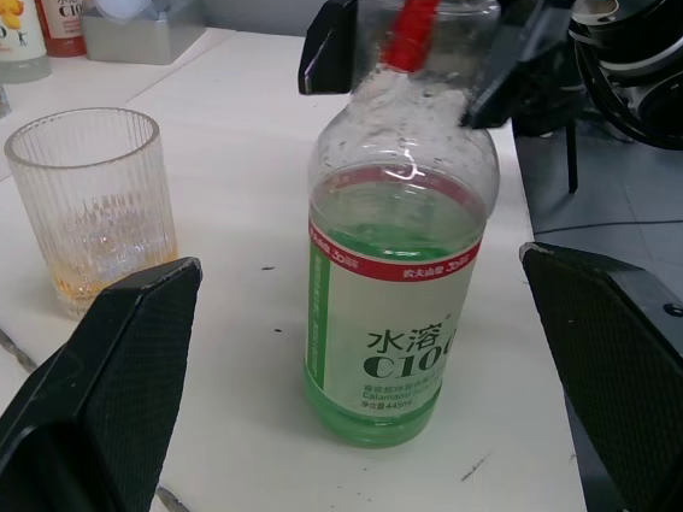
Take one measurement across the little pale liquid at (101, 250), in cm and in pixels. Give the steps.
Actual size ≈ 5.9 cm
Edge pixels: (54, 280), (154, 218)
Apparent size = √((154 − 54)² + (280 − 218)²) = 118 px
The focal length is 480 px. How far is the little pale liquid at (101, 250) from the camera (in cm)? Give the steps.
Distance from the camera = focal length × actual size / apparent size = 480 × 5.9 / 118 = 24.0 cm
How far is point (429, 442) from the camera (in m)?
0.20
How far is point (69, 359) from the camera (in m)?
0.06
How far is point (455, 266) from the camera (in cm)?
15.5
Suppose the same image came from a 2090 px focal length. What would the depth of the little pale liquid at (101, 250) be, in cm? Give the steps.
Distance from the camera = focal length × actual size / apparent size = 2090 × 5.9 / 118 = 104.5 cm
